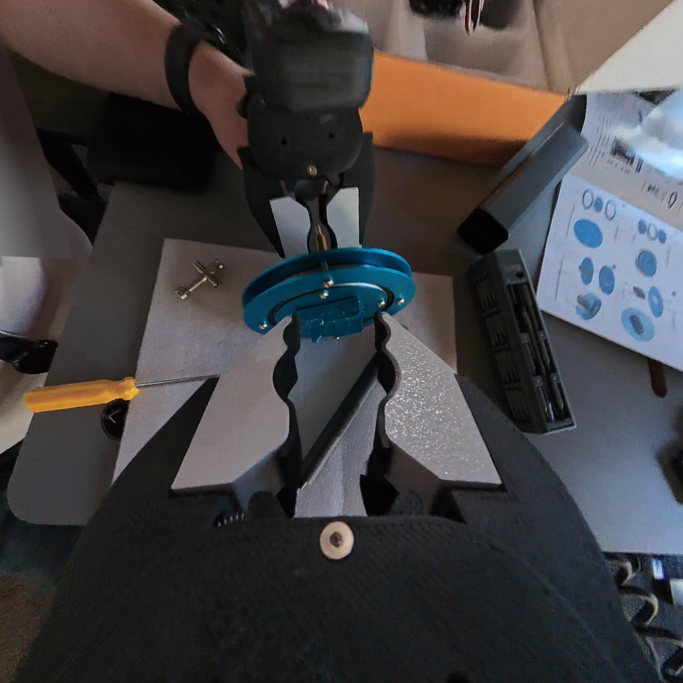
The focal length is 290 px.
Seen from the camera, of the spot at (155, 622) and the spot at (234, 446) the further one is the spot at (234, 446).
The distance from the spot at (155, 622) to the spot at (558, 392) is thirty centimetres.
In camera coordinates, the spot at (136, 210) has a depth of twenty-six centimetres.
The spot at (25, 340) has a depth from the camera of twenty-four centimetres.
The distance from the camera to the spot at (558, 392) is twenty-five centimetres.
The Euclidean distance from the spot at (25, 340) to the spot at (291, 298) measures twenty-four centimetres.
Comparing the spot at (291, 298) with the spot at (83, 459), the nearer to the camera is the spot at (291, 298).
